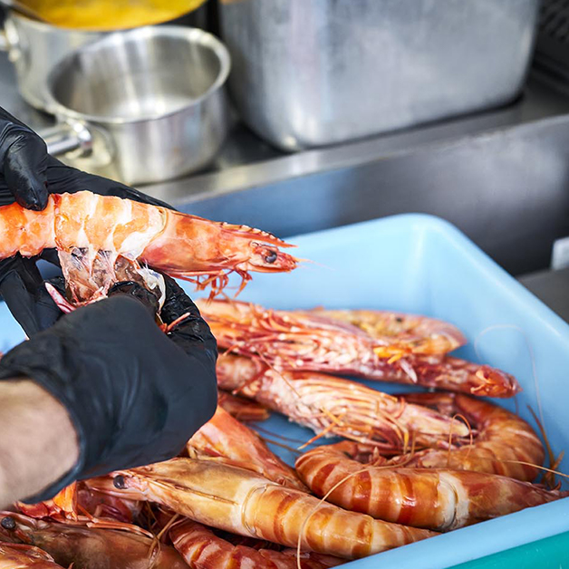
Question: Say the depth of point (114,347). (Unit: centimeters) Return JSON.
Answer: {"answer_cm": 52.6}

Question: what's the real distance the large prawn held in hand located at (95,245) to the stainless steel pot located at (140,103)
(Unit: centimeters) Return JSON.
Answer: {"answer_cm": 26.6}

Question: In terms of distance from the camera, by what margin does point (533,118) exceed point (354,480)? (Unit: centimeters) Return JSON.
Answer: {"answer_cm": 17.0}

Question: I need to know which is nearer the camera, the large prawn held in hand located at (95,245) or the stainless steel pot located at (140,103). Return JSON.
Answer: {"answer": "large prawn held in hand"}

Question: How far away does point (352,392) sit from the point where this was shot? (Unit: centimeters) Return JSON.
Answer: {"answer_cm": 72.8}

